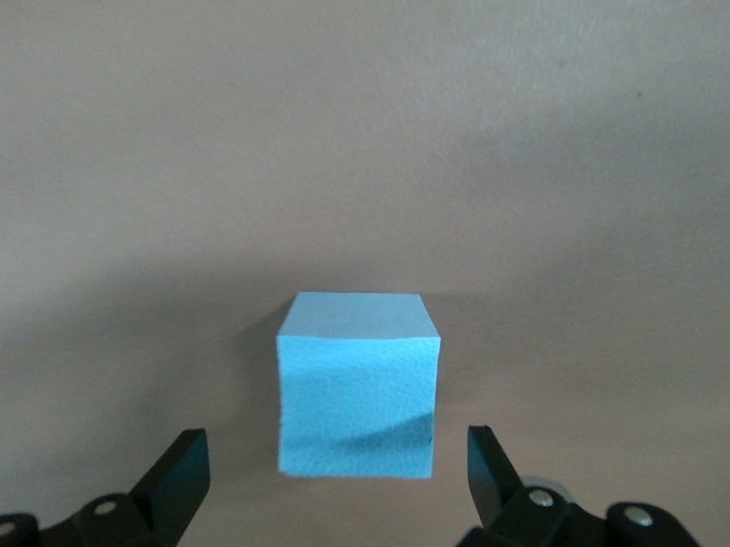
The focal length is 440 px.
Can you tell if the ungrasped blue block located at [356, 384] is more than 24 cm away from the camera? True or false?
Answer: False.
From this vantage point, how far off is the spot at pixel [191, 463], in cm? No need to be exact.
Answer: 13 cm.
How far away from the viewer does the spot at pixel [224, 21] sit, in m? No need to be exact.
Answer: 0.19 m.
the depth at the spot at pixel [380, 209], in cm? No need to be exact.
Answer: 21 cm.
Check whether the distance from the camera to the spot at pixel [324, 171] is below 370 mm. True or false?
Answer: True.
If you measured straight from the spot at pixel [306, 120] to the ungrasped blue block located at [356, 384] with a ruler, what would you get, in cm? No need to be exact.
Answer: 12 cm.
